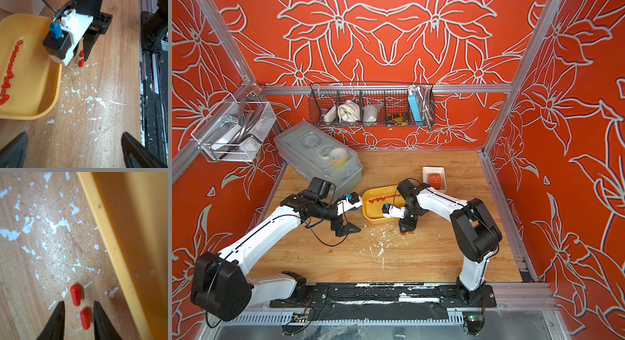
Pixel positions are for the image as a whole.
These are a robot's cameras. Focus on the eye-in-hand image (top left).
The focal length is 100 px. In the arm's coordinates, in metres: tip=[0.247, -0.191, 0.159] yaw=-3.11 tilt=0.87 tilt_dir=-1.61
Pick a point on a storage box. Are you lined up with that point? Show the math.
Storage box: pixel (31, 81)
Spot straight below the gripper: (67, 129)
Gap right in the image ≈ -0.101 m
Gap up in the image ≈ 0.112 m
Image right, in the arm's axes = (cos(yaw), sin(yaw)) = (cos(-3.11), sin(-3.11)) = (-1.000, -0.032)
Image up, in the arm's axes = (-sin(yaw), cos(yaw)) = (0.032, -1.000)
Move = gap right × image right + gap up × image up = -0.101 × (-1.000, -0.032) + 0.112 × (0.032, -1.000) = (0.105, -0.109) m
Goal = tip + move = (0.247, -0.191) + (0.105, -0.109) = (0.352, -0.300) m
Distance to move = √(0.105² + (-0.109)²) = 0.151 m
Lined up (within 0.02 m)? 0.151 ≥ 0.02, so no
